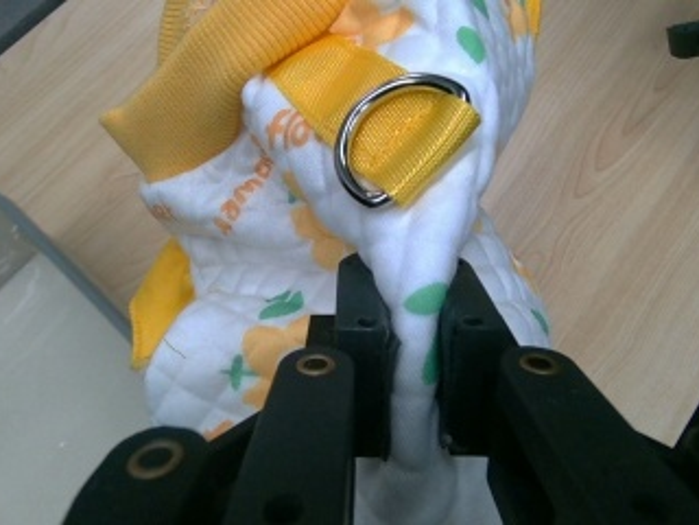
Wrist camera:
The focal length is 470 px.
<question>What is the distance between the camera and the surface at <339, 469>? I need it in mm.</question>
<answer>Close to 52 mm.</answer>
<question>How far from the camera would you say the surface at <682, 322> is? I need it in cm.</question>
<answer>30.8 cm from the camera.</answer>
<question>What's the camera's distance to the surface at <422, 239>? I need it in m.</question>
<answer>I'd say 0.087 m.</answer>
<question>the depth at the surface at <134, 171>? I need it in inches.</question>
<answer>It's 14.4 in away.</answer>
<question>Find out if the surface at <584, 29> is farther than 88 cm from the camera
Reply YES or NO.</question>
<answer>NO</answer>
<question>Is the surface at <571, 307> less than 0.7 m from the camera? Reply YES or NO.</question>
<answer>YES</answer>
